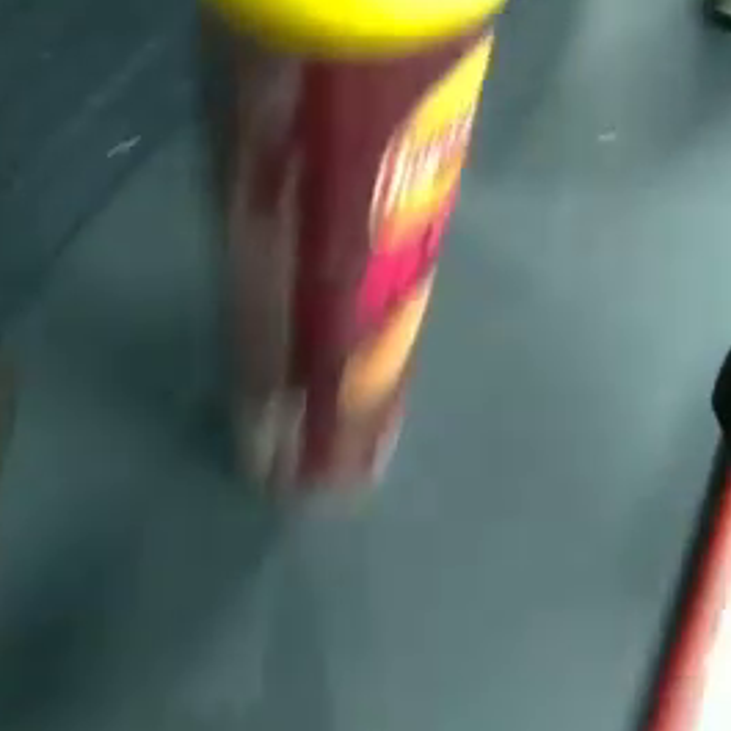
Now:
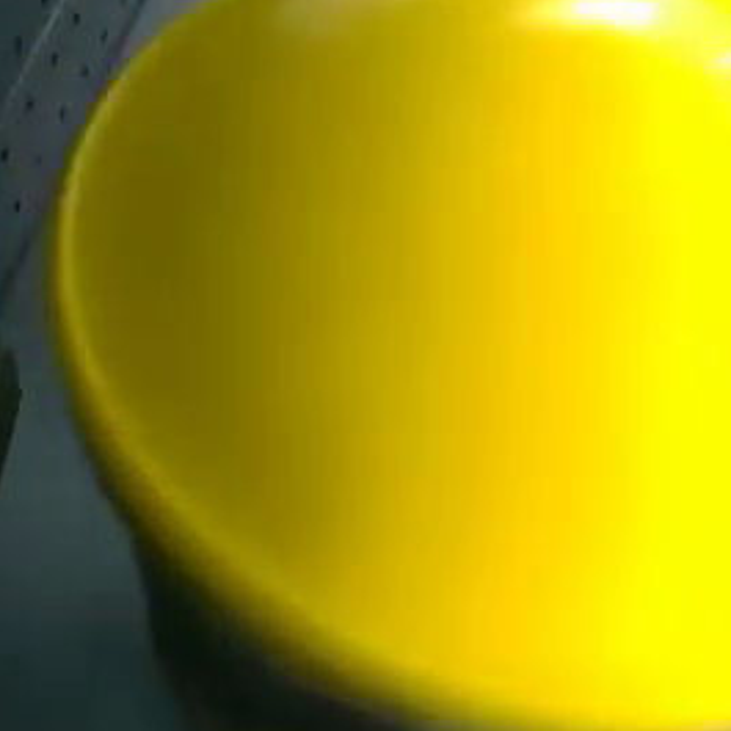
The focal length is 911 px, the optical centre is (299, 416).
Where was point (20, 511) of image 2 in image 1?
[152, 249]
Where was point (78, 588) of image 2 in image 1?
[177, 300]
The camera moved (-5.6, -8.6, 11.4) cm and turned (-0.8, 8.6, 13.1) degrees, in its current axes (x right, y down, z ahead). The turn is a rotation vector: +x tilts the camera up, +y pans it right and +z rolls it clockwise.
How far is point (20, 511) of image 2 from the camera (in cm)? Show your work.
Same point in image 1: (152, 249)
Lens distortion: small
Without the rotation = (152, 249) rotated by (0.8, -8.6, -13.1) degrees = (-30, 284)
Shift in y = 284 - 511 = -227 px
Pixels from centre = 284 - 416 = -132 px
Depth = (focal length * move down - pixels from centre * move ahead) / shift = (911 * (-8.6) - (-132) * 11.4) / (-227) = (-7834.6 - (-1504.8)) / (-227) = -6329.8 / (-227) = 27.9 cm
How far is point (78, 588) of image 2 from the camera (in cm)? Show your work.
Same point in image 1: (177, 300)
Lens distortion: small
Without the rotation = (177, 300) rotated by (0.8, -8.6, -13.1) degrees = (9, 331)
Shift in y = 331 - 588 = -257 px
Pixels from centre = 331 - 416 = -85 px
Depth = (focal length * move down - pixels from centre * move ahead) / shift = (911 * (-8.6) - (-85) * 11.4) / (-257) = (-7834.6 - (-969)) / (-257) = -6865.6 / (-257) = 26.7 cm
